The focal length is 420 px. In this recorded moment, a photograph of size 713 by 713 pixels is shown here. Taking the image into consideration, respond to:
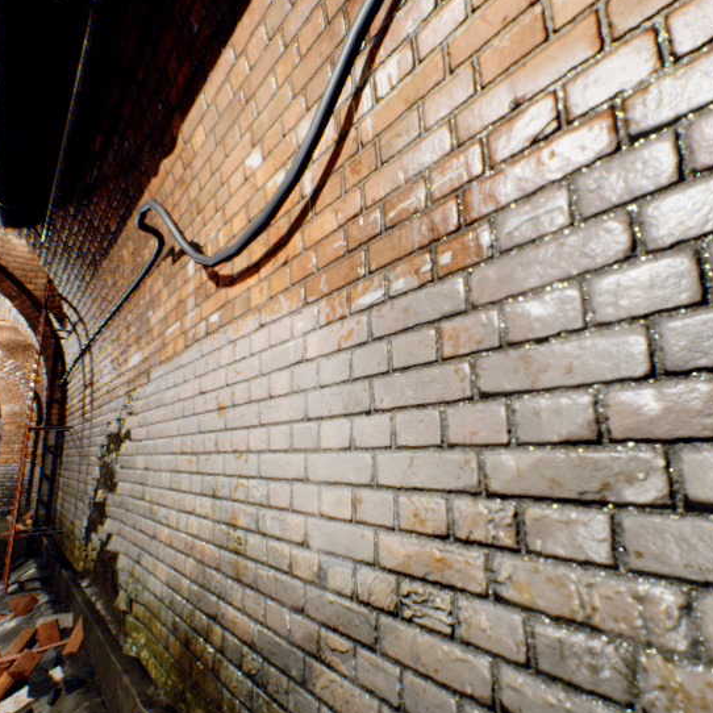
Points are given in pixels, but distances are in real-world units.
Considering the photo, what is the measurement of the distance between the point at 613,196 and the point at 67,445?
692 cm

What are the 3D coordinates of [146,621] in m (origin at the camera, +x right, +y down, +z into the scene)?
(-1.15, 1.46, 2.28)

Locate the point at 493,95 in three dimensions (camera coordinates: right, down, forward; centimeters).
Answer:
(28, -53, 88)

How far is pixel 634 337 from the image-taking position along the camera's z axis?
24.9 inches

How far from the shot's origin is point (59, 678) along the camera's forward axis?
259cm

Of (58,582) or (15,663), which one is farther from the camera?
(58,582)

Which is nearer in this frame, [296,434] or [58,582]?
[296,434]

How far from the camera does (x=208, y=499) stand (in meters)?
1.82

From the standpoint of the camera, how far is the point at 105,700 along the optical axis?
90.2 inches

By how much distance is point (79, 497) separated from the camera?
14.9 feet

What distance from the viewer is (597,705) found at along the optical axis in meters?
0.60

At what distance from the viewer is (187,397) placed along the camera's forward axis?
85.9 inches

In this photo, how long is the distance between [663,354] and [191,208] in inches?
89.4

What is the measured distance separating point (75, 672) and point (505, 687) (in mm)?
2923

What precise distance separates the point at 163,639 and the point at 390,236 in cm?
221

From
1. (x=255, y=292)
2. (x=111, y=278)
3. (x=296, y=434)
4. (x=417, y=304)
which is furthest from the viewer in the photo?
(x=111, y=278)

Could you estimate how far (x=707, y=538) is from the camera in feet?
1.76

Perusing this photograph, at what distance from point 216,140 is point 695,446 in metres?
2.13

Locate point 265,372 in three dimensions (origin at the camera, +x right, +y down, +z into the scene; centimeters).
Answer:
(-33, 6, 155)

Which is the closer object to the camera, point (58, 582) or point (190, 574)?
point (190, 574)

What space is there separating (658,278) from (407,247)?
1.81 feet

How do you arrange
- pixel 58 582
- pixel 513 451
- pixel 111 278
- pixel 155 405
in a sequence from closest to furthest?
1. pixel 513 451
2. pixel 155 405
3. pixel 111 278
4. pixel 58 582

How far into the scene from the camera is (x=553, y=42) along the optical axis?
2.60ft
